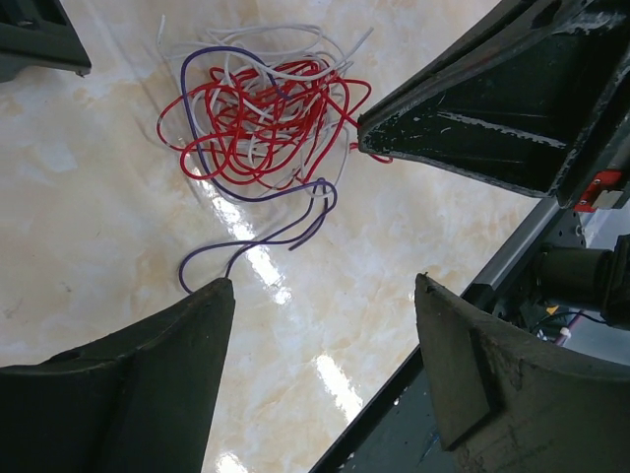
I want to know how far the point at column 296, row 17 is from the table @ column 89, row 227. (Unit: m) Answer in a sentence. -> distance from the point at column 296, row 17 to the table @ column 89, row 227 is roughly 0.174 m
please estimate depth for the table @ column 89, row 227
(Unit: m) Answer in a sentence. -> The table @ column 89, row 227 sits 0.183 m from the camera.
What depth does the camera see the point at column 570, row 268 at (m)? Answer in a sentence. -> The depth of the point at column 570, row 268 is 0.374 m.
How much distance separates the camera from the point at column 226, row 28 (m)? Answer in a sentence. -> The point at column 226, row 28 has a depth from the camera of 0.216 m.
the depth at the point at column 419, row 79 (m)? Answer in a sentence. -> The distance between the camera and the point at column 419, row 79 comes out to 0.148 m.
I need the actual distance from the point at column 419, row 79 to the point at column 570, row 268, not the on-screen one. (Unit: m) Answer in a sentence. -> A string stretched from the point at column 419, row 79 to the point at column 570, row 268 would measure 0.320 m.
